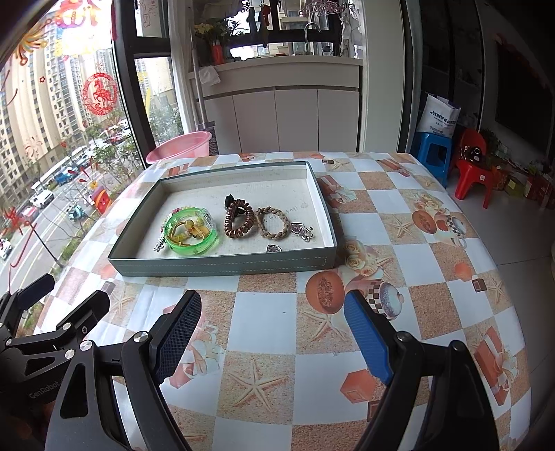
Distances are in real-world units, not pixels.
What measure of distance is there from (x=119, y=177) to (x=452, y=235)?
51.84 inches

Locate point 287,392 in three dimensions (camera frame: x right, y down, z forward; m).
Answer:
(0.013, 0.130, 0.143)

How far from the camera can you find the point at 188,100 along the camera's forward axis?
4.003 feet

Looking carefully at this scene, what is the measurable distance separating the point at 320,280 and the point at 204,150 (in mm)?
1027

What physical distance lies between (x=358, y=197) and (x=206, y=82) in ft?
4.516

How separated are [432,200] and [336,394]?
1.129 feet

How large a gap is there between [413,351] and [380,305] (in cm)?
14.4

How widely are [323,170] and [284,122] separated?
1.152 meters

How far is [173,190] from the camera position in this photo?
1.275 feet

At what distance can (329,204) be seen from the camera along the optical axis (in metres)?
0.321

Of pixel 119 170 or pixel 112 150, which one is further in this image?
pixel 119 170

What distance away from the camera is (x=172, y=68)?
40.91 inches

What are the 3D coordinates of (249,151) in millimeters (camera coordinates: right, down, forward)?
(-170, -649, 1534)

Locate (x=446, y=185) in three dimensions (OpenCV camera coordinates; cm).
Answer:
(147.3, -43.1, 131.2)

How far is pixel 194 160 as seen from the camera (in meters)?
0.502

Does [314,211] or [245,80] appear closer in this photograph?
[314,211]

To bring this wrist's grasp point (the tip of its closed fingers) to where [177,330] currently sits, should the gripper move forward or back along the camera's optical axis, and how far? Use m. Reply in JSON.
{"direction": "back", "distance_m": 0.046}

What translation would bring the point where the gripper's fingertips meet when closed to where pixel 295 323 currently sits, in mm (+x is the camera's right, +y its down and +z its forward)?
(21, 46, 62)

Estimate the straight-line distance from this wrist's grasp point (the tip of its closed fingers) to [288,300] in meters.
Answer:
0.087

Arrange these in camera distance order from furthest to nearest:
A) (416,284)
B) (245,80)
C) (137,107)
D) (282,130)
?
(282,130) > (245,80) > (137,107) > (416,284)

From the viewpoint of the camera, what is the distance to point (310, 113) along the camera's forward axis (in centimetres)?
126.8

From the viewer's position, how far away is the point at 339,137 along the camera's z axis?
1.367 m

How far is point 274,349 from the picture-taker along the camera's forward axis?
0.571 feet

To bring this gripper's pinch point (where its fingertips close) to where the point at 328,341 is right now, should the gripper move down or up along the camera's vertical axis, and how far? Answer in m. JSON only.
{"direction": "down", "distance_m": 0.059}

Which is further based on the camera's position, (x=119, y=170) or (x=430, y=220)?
(x=119, y=170)

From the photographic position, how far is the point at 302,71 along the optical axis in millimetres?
1055

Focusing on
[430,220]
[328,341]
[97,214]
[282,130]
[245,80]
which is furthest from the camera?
[282,130]
